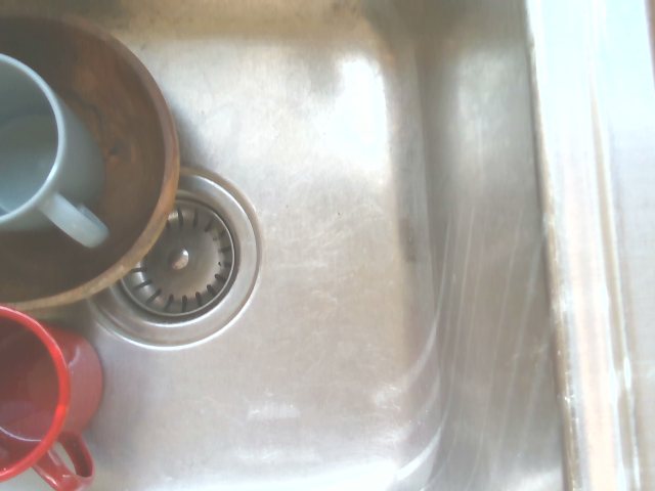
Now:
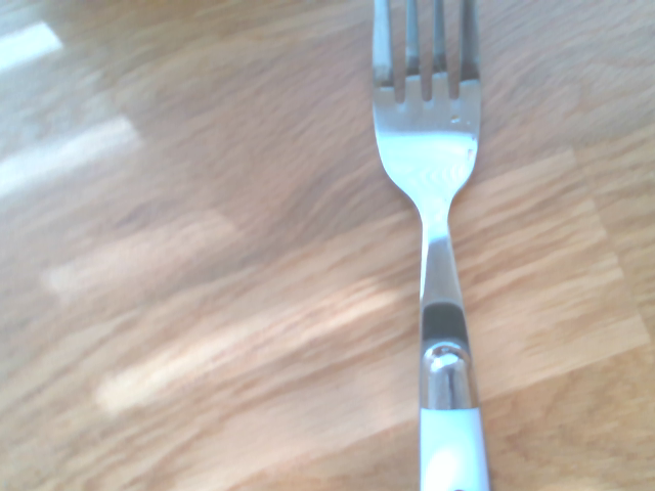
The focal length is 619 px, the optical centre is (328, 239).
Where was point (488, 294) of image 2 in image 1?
out of view
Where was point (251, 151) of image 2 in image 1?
out of view
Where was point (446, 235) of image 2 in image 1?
out of view
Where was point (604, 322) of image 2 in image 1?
out of view
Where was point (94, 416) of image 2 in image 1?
out of view
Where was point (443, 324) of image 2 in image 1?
out of view
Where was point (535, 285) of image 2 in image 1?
out of view
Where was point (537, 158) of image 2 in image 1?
out of view
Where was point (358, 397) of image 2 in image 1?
out of view
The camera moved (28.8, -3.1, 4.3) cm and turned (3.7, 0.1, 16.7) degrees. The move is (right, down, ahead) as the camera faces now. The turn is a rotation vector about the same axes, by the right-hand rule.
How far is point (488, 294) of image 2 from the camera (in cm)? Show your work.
Match in image 1: out of view, so can't triangulate
Depth ≈ 15.1 cm
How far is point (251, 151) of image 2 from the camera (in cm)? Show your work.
Match in image 1: out of view, so can't triangulate
Depth ≈ 15.6 cm
